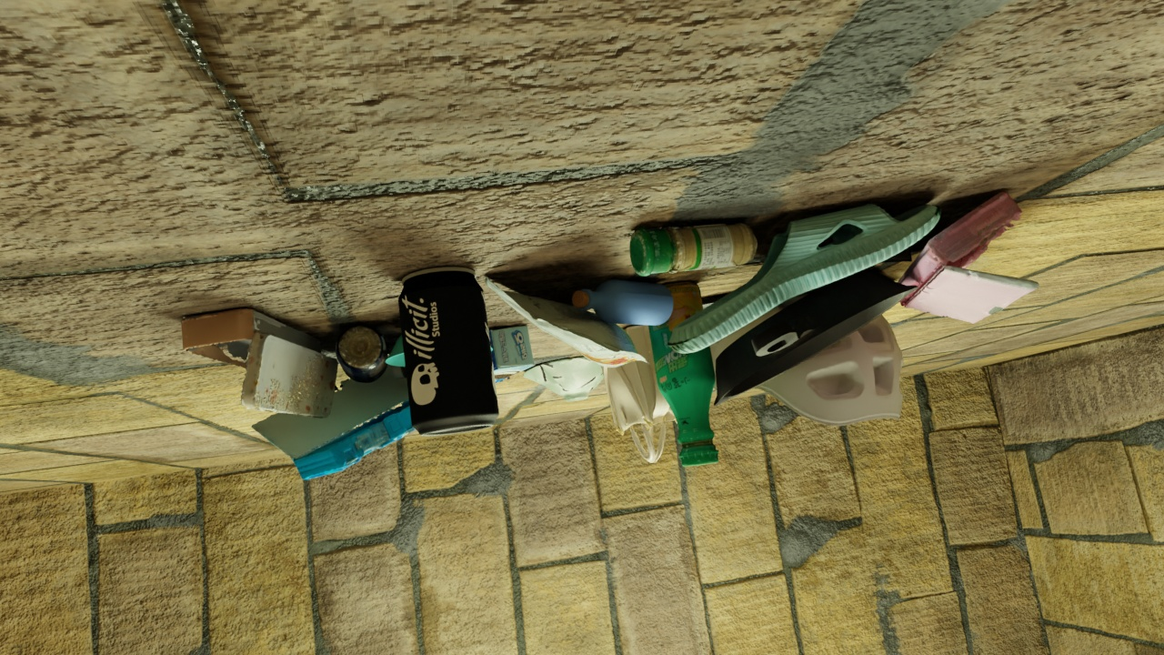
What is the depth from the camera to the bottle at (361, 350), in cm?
99.9
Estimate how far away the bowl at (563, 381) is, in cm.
152.2
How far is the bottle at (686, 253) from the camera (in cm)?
73.6
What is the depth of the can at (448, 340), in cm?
77.5
